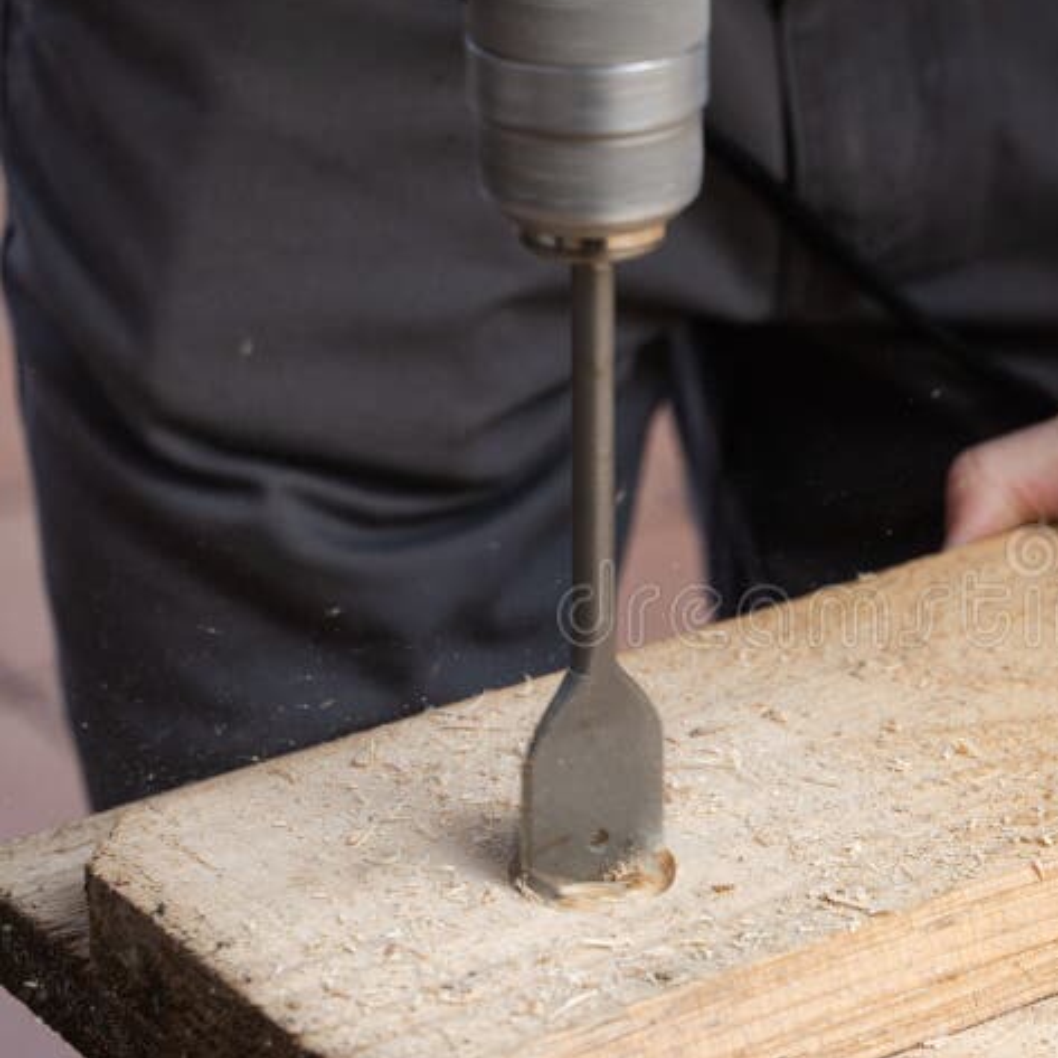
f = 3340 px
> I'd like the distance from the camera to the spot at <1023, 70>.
Depth: 93.6 centimetres.
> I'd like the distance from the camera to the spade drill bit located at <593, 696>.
Depth: 63.7 centimetres.
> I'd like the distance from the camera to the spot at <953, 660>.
Depth: 72.5 centimetres.
